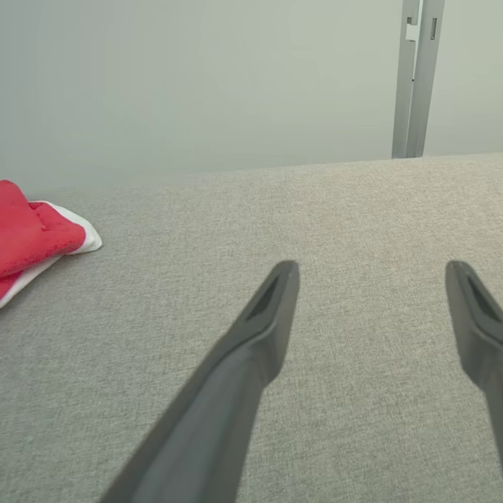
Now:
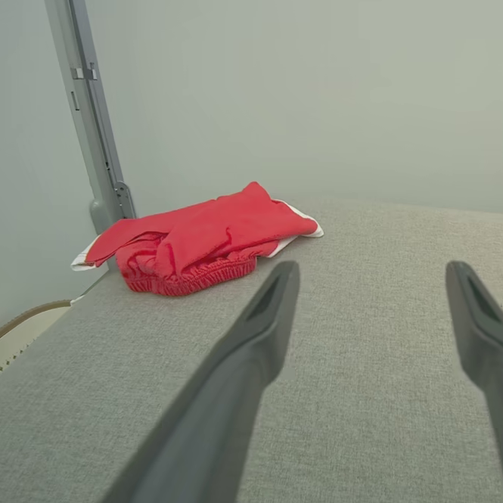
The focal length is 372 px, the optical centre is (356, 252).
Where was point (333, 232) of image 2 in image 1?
[120, 237]
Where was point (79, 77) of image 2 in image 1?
out of view
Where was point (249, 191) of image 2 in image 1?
out of view
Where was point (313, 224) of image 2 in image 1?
[80, 233]
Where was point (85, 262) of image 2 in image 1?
out of view
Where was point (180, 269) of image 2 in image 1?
out of view
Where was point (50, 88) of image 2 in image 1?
out of view
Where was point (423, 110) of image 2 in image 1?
[253, 44]
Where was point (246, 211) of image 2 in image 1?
out of view
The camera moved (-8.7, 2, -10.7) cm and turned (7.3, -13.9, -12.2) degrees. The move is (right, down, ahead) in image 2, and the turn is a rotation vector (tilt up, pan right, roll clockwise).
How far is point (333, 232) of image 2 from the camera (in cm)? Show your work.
Match in image 1: (120, 237)
Lens distortion: small
Corrected for the turn = (120, 237) rotated by (-7.3, 13.9, 12.2) degrees = (234, 248)
Shift in x = 234 - 333 = -99 px
Pixels from centre = 234 - 356 = -122 px
Depth = (focal length * move right - pixels from centre * move ahead) / shift = (372 * (-8.7) - (-122) * (-10.7)) / (-99) = (-3236.4 - 1305.4) / (-99) = -4541.8 / (-99) = 45.9 cm
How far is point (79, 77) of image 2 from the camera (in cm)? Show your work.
Match in image 1: out of view, so can't triangulate
Estimated depth ≈ 73.0 cm
